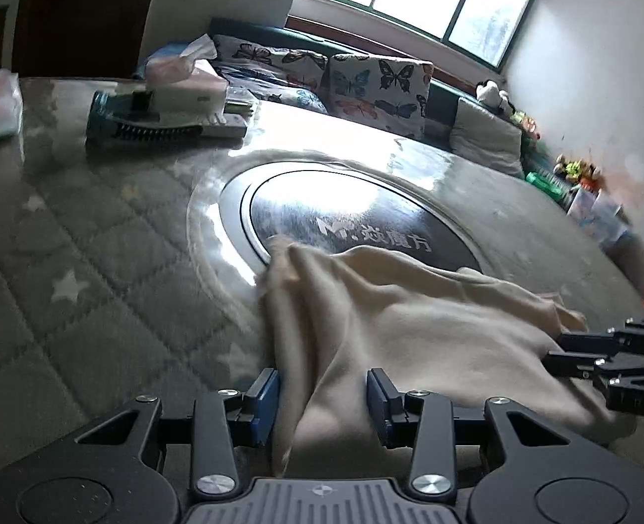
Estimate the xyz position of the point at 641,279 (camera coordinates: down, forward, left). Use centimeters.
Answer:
(6.1, 165.3, -196.8)

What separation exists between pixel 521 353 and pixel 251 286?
177 millimetres

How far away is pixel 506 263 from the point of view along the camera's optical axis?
381 millimetres

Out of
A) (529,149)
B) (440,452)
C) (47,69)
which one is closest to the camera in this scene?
(440,452)

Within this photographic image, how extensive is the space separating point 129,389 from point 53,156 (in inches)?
10.07

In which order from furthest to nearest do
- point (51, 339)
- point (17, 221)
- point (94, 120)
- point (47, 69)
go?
point (47, 69) → point (94, 120) → point (17, 221) → point (51, 339)

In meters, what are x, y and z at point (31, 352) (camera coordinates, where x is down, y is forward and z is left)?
(0.041, 0.137, 0.144)

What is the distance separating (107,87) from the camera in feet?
1.45

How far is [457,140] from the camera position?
2206 mm

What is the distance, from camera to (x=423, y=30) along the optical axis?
2605 millimetres

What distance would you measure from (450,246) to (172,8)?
206.4 centimetres

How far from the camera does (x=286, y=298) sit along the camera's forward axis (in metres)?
0.21

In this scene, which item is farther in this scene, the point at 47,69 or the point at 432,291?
the point at 47,69

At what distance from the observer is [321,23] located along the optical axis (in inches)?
82.21

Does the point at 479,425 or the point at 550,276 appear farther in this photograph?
the point at 550,276

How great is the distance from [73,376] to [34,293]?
2.47 inches

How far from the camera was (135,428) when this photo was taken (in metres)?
0.07

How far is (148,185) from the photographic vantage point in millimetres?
275

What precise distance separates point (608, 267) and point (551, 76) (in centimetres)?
274.0

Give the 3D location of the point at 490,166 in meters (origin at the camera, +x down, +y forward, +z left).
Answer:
(-0.630, 2.161, -1.076)

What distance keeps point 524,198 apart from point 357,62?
1542 mm

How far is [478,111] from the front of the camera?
2.17 m

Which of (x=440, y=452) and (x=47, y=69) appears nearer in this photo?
(x=440, y=452)
